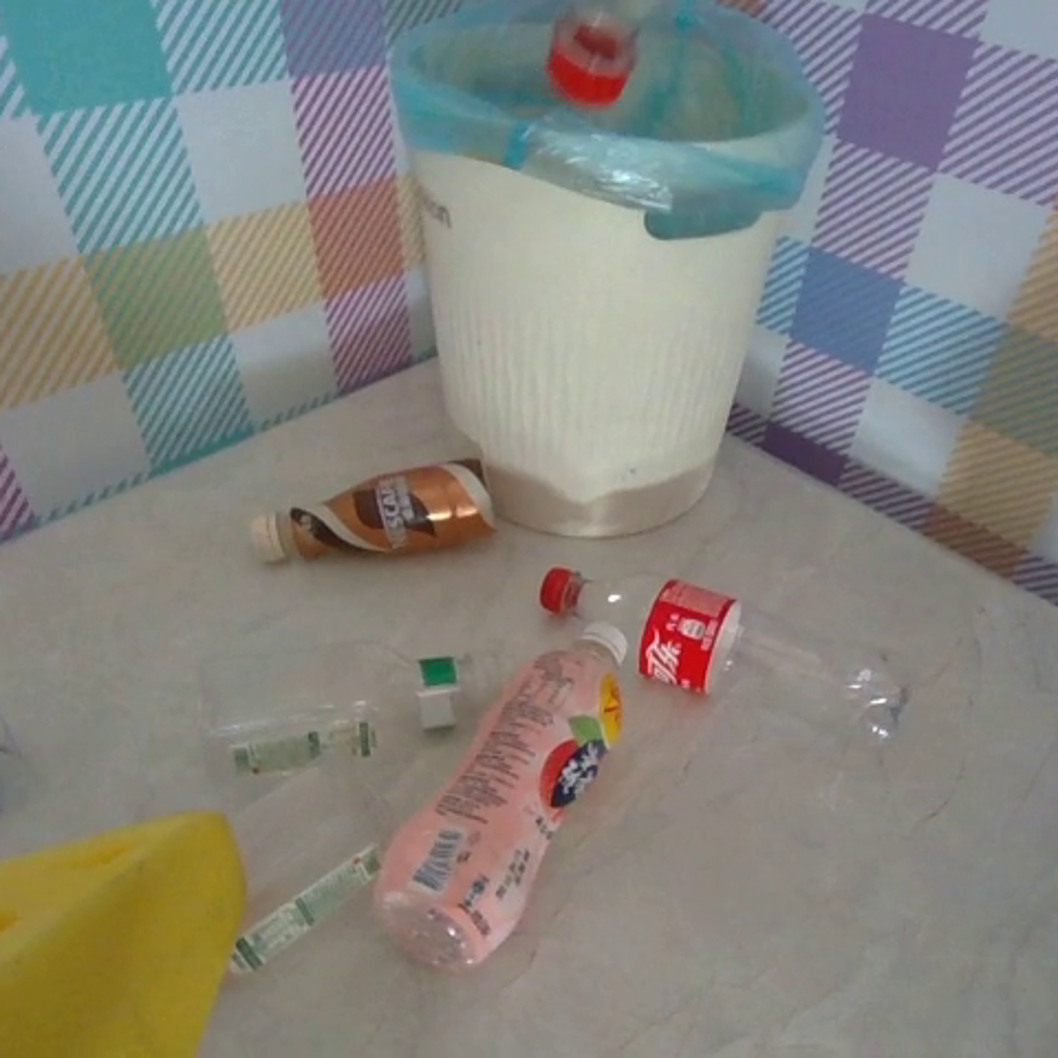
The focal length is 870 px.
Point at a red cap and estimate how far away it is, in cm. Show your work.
Position in the image: (585, 54)
Endpoints: (551, 51), (631, 68)
Apparent size = sqrt((631 - 551)^2 + (68 - 51)^2) = 82 px
Actual size ≈ 5.4 cm
Distance from the camera = focal length * actual size / apparent size = 870 * 5.4 / 82 = 57.3 cm
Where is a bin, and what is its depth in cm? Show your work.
Position in the image: (583, 333)
Endpoints: (430, 289), (779, 229)
Apparent size = sqrt((779 - 430)^2 + (289 - 229)^2) = 354 px
Actual size ≈ 23.4 cm
Distance from the camera = focal length * actual size / apparent size = 870 * 23.4 / 354 = 57.5 cm
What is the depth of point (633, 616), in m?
0.559
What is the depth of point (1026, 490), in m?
0.709
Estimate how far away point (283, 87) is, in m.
0.625
